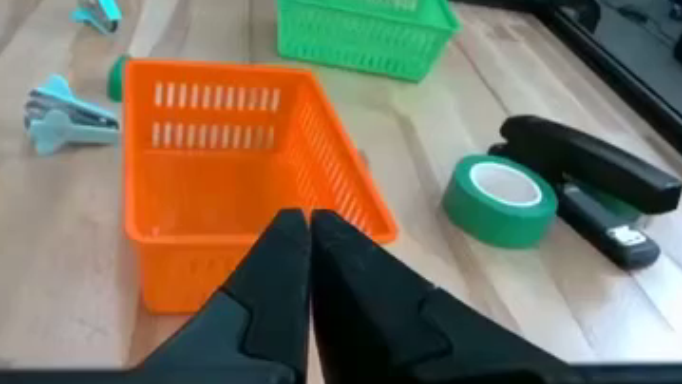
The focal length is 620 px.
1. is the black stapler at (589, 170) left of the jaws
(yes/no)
No.
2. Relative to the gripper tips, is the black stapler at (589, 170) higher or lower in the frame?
Higher.
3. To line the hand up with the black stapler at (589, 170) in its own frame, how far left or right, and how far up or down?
19 cm to the right, 9 cm down.
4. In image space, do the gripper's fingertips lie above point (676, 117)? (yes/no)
No.
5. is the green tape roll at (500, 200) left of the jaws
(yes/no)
No.
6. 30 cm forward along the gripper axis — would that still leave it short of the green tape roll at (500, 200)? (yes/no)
No.
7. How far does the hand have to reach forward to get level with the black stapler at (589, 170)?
25 cm.
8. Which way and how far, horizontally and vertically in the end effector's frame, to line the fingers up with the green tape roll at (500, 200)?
13 cm to the right, 10 cm down.
